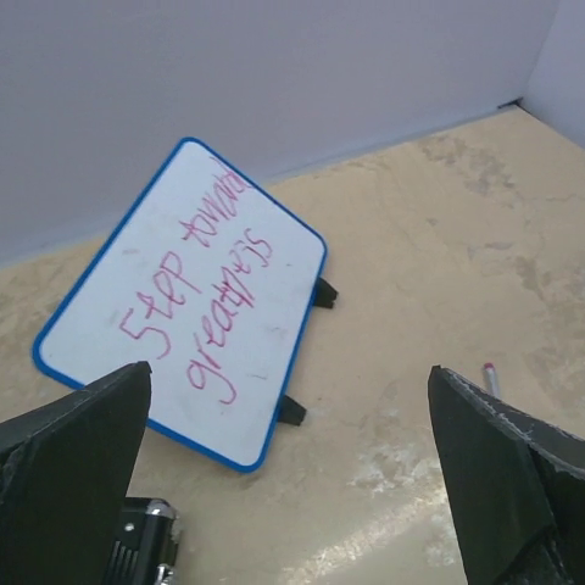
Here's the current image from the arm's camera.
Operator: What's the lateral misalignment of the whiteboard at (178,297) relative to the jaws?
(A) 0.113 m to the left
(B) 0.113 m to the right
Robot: A
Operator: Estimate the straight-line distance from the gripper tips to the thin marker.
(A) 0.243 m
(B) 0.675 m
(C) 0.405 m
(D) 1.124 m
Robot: C
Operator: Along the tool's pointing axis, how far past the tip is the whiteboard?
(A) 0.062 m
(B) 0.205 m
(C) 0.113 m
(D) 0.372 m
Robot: B
